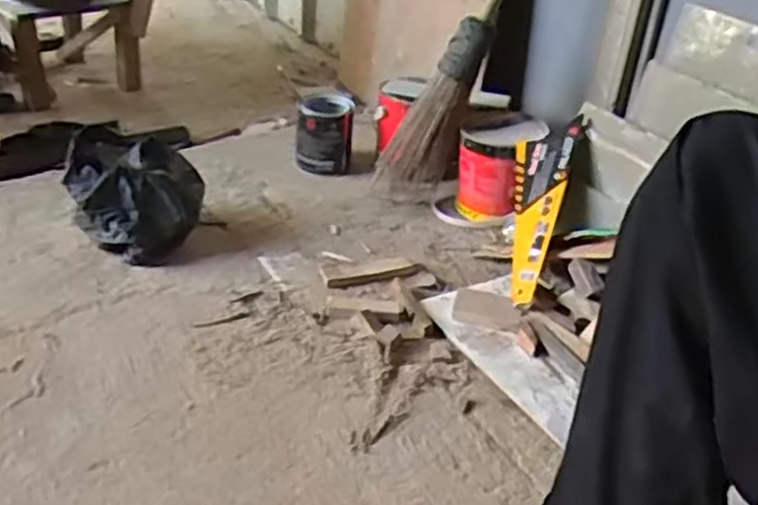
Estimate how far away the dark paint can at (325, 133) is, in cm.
150.1
